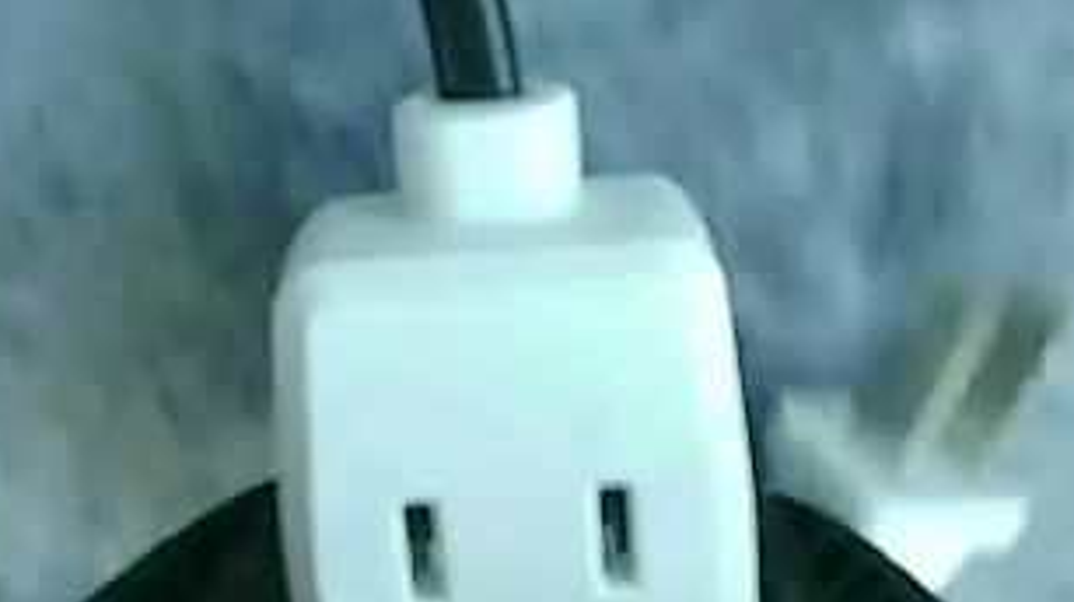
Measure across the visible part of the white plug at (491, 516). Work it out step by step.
True size ~ 3.0 cm
Opposite edges: (286, 534), (753, 495)
Size in the image = sqrt((753 - 286)**2 + (534 - 495)**2) = 469 px
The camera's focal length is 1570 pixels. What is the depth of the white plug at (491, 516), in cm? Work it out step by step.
Distance = focal length * true size / size in the image = 1570 * 3.0 / 469 = 10.0 cm
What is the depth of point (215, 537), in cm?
11.2
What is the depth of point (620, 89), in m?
0.130
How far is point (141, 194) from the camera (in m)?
0.128
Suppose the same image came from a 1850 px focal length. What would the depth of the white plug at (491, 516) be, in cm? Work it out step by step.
Distance = focal length * true size / size in the image = 1850 * 3.0 / 469 = 11.8 cm
